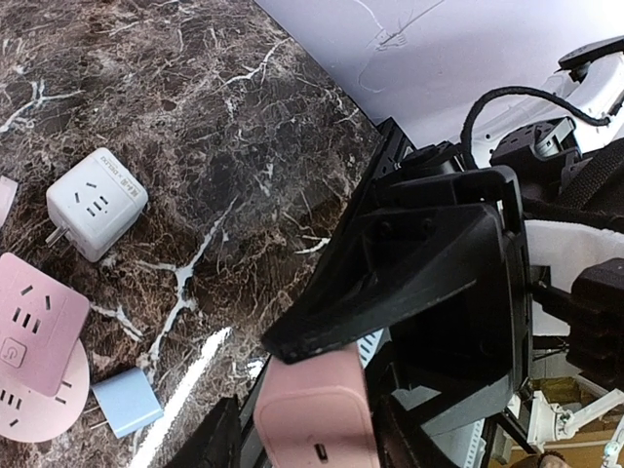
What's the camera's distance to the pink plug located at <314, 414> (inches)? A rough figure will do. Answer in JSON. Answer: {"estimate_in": 3}
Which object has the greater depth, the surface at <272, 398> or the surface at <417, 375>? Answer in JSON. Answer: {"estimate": "surface at <417, 375>"}
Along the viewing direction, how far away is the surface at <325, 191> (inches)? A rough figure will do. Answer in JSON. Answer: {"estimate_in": 17}
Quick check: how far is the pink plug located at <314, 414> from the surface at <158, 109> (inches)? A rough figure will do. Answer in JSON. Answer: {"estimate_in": 13}
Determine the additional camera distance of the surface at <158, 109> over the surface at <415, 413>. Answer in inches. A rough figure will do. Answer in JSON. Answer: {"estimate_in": 8}
